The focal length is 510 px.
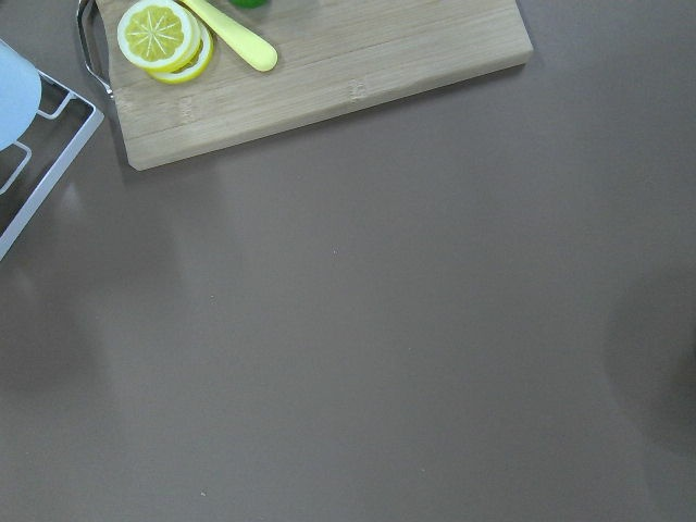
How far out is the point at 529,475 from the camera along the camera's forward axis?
1.196ft

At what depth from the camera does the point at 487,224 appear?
39.4 cm

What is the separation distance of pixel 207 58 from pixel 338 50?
103mm

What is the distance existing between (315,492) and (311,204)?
0.21 m

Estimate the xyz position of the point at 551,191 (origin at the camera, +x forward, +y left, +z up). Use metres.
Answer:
(0.397, -0.159, 0.057)

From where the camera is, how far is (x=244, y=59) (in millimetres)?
399

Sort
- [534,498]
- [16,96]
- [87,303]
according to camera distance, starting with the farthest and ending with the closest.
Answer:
[87,303]
[534,498]
[16,96]

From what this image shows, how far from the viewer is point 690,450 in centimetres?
36.5

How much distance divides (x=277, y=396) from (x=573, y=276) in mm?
242

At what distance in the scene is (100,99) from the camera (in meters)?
0.42

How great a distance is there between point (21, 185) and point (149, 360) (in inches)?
6.93

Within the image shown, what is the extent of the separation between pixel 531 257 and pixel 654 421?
5.82 inches

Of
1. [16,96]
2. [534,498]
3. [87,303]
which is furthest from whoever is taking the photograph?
[87,303]

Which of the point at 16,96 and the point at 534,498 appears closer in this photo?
the point at 16,96

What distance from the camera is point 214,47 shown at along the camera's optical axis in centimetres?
40.4

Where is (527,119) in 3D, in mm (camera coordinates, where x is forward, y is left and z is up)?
(406, -144, 117)

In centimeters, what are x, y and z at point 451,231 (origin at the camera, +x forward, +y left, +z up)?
(39.4, -8.0, 2.6)

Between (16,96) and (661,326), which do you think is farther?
(661,326)

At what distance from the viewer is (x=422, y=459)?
36.8cm

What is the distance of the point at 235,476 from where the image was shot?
0.37m

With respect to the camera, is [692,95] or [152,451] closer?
[152,451]

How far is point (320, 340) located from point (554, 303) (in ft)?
0.59

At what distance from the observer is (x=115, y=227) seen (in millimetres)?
399
